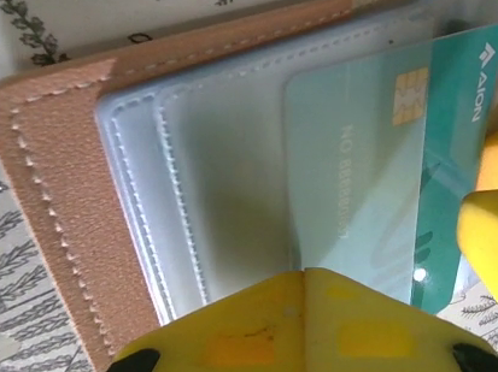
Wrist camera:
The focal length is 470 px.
(1) Which direction along the image's vertical axis must the gripper shift to point at the card holder at (50, 182)?
Solution: up
(2) Relative to the gripper, is the card holder at (50, 182) on the left?
Solution: yep
